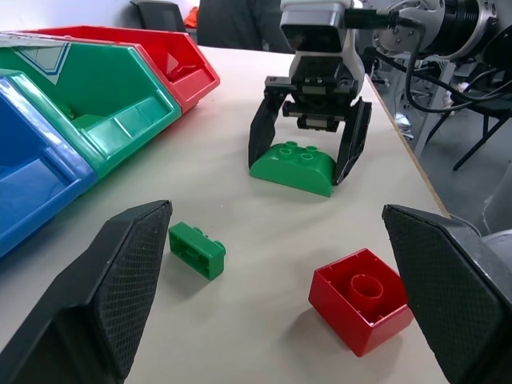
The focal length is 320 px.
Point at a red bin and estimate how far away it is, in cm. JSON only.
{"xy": [189, 67], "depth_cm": 34.7}
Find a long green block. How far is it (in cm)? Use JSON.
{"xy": [292, 166], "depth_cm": 22.6}
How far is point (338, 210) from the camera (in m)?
0.212
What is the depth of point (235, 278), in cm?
15.8
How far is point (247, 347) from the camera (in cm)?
12.7
